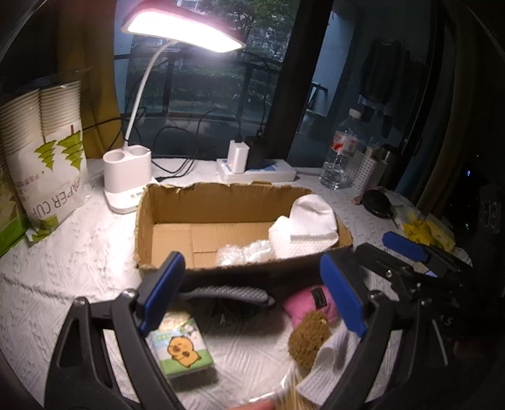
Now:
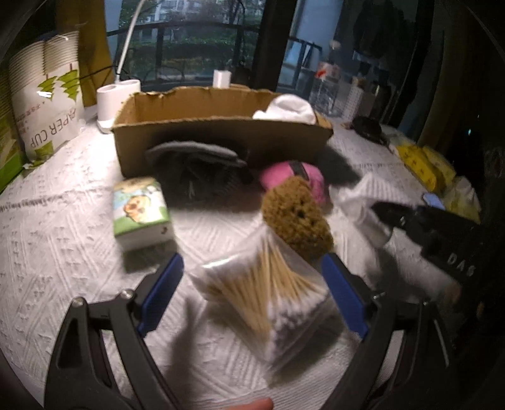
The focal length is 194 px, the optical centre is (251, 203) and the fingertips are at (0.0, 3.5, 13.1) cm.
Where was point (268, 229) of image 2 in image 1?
[295, 364]
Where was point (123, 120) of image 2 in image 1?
[141, 235]
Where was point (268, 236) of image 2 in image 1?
[295, 371]
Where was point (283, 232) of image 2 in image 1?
[306, 365]
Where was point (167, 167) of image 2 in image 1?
[199, 302]
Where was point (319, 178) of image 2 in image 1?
[334, 303]
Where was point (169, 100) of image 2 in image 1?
[187, 196]
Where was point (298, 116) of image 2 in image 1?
[321, 226]
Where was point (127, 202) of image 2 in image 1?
[169, 344]
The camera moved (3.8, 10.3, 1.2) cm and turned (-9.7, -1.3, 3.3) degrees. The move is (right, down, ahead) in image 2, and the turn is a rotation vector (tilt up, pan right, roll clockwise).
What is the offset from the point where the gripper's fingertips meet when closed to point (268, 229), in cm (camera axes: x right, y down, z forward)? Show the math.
Match in image 1: (295, 364)
Lens distortion: too large to triangulate
Estimated depth: about 13.6 cm
Right of the camera = (x - centre x) * depth / focal length = (268 - 251) * 13.6 / 194 = 1.2 cm
Down from the camera = (y - centre y) * depth / focal length = (229 - 203) * 13.6 / 194 = 1.8 cm
From the fingertips = (right, down, depth) - fingertips = (1.2, 1.8, 13.6) - (0.0, 3.5, 13.1) = (1.2, -1.7, 0.5) cm
Between the fingers? maybe
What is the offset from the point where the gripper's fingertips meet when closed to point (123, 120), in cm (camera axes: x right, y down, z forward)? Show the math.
Match in image 1: (141, 235)
Lens distortion: too large to triangulate
Estimated depth: about 17.4 cm
Right of the camera: about -14.8 cm
Down from the camera: about -9.6 cm
From the fingertips = (right, down, depth) - fingertips = (-14.8, -9.6, 17.4) - (0.0, 3.5, 13.1) = (-14.8, -13.1, 4.3) cm
Between the fingers? no
